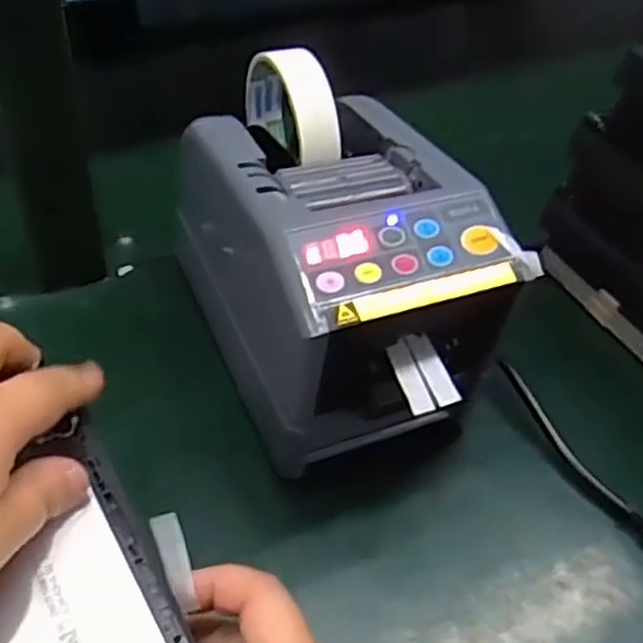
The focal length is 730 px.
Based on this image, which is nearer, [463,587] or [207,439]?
[463,587]

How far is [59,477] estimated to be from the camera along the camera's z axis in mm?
253

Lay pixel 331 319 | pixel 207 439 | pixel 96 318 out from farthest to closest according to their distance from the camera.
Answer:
pixel 96 318, pixel 207 439, pixel 331 319

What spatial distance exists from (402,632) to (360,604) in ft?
0.070

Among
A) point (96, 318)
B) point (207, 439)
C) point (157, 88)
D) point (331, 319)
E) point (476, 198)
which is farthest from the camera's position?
point (157, 88)

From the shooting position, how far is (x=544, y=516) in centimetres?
36.3

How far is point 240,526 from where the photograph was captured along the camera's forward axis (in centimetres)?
34.5

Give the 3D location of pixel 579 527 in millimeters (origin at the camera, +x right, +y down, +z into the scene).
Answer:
(126, 101, 359)

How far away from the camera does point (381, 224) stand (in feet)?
0.998

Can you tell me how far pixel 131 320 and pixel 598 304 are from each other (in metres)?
0.293

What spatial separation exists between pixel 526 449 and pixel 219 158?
222 mm

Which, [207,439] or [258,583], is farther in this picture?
[207,439]

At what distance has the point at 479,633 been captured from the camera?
32.3 centimetres

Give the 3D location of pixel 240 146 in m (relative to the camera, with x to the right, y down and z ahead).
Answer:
(-0.039, -0.083, 0.347)

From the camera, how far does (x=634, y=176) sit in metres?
0.429

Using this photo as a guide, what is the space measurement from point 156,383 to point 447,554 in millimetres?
176

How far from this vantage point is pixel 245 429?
384 mm

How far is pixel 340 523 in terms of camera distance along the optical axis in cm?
35.6

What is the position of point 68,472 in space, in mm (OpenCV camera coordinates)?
(-90, 53, 257)

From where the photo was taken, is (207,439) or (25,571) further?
(207,439)

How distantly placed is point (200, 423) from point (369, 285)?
14.1 centimetres

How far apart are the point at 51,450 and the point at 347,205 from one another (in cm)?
15.4

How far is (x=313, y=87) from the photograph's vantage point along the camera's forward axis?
0.349 meters
